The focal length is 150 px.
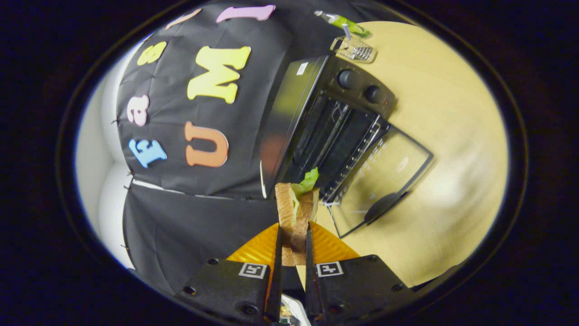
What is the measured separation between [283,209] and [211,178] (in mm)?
832

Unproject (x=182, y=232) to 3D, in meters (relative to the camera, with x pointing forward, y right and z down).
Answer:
(0.625, -0.716, 0.501)

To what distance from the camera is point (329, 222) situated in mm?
398

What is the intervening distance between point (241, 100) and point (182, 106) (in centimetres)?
33.9

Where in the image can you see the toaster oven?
[325, 122]

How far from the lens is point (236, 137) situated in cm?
69.2

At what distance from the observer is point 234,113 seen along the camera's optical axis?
61.9 cm

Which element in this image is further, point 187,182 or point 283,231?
point 187,182

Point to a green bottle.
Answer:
[346, 21]

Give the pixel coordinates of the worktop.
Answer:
[452,136]

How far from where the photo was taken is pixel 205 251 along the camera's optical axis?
60.1 centimetres

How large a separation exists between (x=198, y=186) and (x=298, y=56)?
1.040m

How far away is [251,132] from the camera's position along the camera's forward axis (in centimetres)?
69.2

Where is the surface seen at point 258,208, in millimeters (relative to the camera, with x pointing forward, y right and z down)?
(943, -241, 335)

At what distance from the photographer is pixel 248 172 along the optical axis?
2.705ft

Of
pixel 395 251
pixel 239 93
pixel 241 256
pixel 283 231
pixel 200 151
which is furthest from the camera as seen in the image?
pixel 200 151

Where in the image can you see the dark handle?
(382,206)

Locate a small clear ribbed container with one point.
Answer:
[355,49]

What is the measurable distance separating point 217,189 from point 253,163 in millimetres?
342

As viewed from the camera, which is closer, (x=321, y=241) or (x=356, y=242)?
(x=321, y=241)

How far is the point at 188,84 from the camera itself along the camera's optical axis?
18.25 inches

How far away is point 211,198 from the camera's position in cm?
88.0

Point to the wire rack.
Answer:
(357,154)
